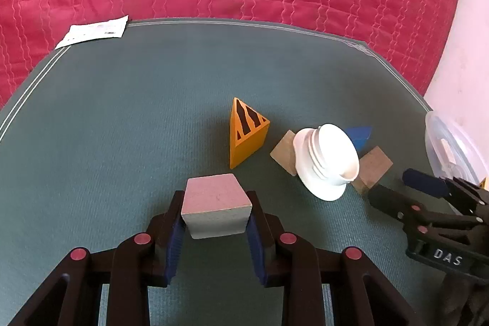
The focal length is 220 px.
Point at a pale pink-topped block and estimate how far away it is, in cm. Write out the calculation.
Location: (214, 209)
Endpoints: (181, 210), (250, 201)
Span in pixels = √((250 − 181)² + (210 − 201)²) = 70 px
True span ≈ 3.1 cm
Depth = focal length × true span / span in pixels = 220 × 3.1 / 70 = 9.7 cm
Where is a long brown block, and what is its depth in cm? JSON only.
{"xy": [373, 169], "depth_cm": 16.5}
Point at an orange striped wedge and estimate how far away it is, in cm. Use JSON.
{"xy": [246, 136], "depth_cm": 15.7}
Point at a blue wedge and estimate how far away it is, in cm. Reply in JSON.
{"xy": [358, 135], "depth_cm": 18.6}
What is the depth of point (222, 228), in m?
0.100
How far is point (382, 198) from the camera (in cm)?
13.1
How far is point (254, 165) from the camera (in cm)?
17.8
